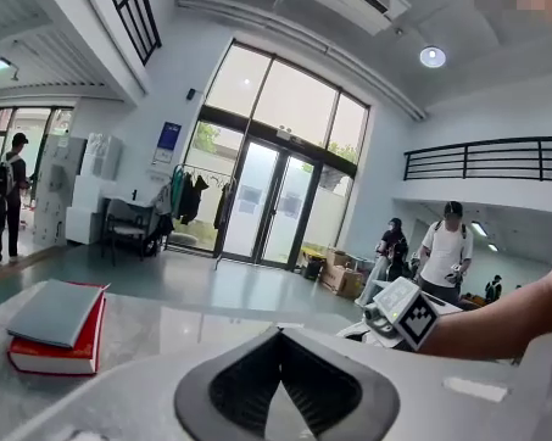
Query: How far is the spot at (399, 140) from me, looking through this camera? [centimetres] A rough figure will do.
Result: ~400cm
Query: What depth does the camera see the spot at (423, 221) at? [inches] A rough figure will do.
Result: ~179in
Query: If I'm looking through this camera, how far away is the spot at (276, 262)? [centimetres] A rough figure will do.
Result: ~374cm
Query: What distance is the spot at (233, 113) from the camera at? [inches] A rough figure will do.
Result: ~125in
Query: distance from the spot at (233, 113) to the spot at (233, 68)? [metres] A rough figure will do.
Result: ~1.04m
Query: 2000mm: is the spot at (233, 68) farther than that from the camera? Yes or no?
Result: yes
